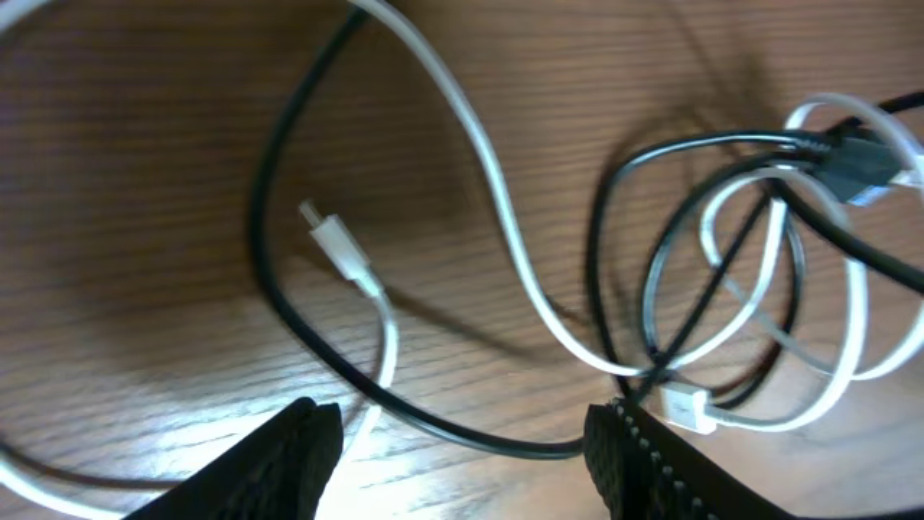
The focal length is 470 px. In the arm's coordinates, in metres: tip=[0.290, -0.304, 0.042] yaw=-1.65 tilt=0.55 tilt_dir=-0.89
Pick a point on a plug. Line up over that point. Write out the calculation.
Plug: pixel (685, 397)
Where the gripper would land: (394, 359)
Offset right in the image ≈ 0.103 m
Offset up in the image ≈ -0.021 m
Image right, in the arm's axes = (cos(yaw), sin(yaw)) = (cos(-1.65), sin(-1.65)) = (-0.079, -0.997)
Image up, in the arm's axes = (-sin(yaw), cos(yaw)) = (0.997, -0.079)
Move = offset right × image right + offset up × image up = 0.103 × (-0.079, -0.997) + (-0.021) × (0.997, -0.079) = (-0.029, -0.101) m
Goal = tip + move = (0.290, -0.304) + (-0.029, -0.101) = (0.261, -0.405) m
Length of the move = √((-0.029)² + (-0.101)²) = 0.105 m
Lined up before the move (within 0.02 m)? 0.105 ≥ 0.02, so no
